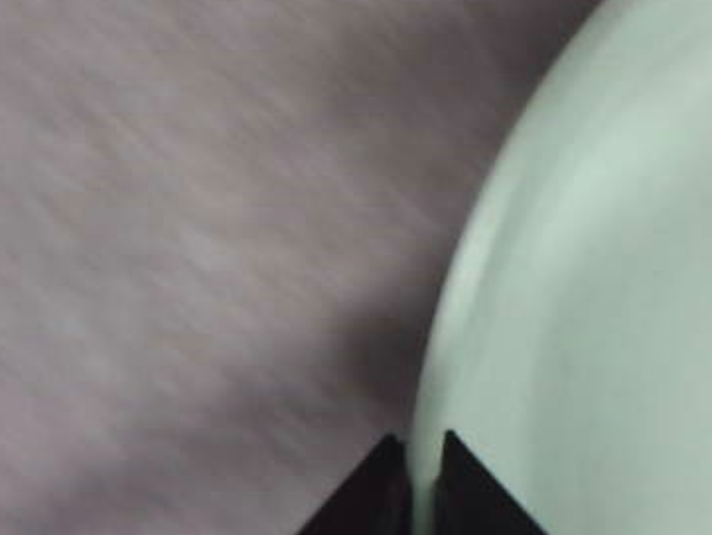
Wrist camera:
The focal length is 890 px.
Q: Tell me how far into the scene the point at x=640, y=117 sits, measured from the camera.
[A] 6.4 centimeters
[B] 13.9 centimeters
[C] 29.9 centimeters
A: B
Q: I'm checking: the point at x=182, y=512 further than 30 centimeters from the camera?
[A] Yes
[B] No
A: B
Q: From this vantage point, how far off is the point at x=576, y=490?
[A] 22.1 centimeters
[B] 14.8 centimeters
A: B
Q: Along the viewing direction, how far away is the point at x=440, y=275?
[A] 15.7 centimeters
[B] 4.4 centimeters
[C] 8.3 centimeters
[D] 29.7 centimeters
A: A
Q: please estimate depth for the point at x=103, y=72
[A] 23.8 centimeters
[B] 14.4 centimeters
A: B
Q: Does the gap between the lens and the point at x=685, y=214 exceed 8 centimeters?
[A] No
[B] Yes
A: B
Q: What's the range from the camera to the point at x=340, y=101?
[A] 14.9 centimeters
[B] 23.7 centimeters
A: A
